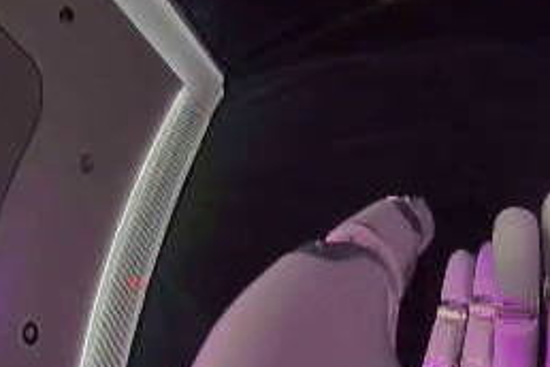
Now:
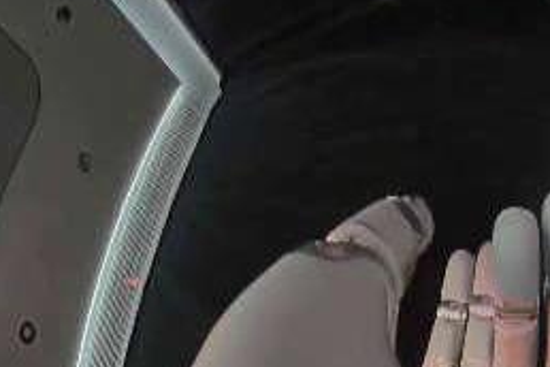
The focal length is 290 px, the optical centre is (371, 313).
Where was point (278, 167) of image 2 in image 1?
[279, 169]
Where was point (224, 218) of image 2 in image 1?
[226, 220]
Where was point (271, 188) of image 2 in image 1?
[273, 190]
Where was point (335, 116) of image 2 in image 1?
[337, 117]
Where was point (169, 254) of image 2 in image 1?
[171, 256]
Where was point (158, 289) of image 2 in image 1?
[160, 290]
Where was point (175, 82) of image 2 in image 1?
[178, 83]
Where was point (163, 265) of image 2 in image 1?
[165, 266]
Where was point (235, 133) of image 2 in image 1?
[237, 134]
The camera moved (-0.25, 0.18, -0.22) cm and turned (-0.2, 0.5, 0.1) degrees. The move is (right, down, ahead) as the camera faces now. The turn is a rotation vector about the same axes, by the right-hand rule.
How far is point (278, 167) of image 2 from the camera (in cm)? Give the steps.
Same point in image 1: (279, 169)
Lens distortion: too large to triangulate
Estimated depth ≈ 91.5 cm
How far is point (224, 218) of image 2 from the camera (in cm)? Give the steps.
Same point in image 1: (226, 220)
Lens distortion: too large to triangulate
Estimated depth ≈ 95.9 cm
